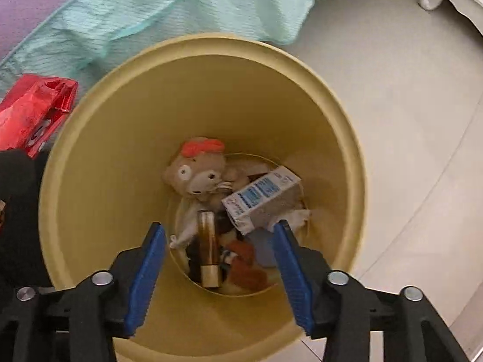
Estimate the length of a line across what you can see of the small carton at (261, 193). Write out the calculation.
Real size ≈ 6.1 cm
Endpoints: (254, 181), (274, 215)
Apparent size = sqrt((274 - 254)^2 + (215 - 181)^2) = 39 px
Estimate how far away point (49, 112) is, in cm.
10.8
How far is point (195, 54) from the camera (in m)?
0.248
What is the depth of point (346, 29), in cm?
52.2
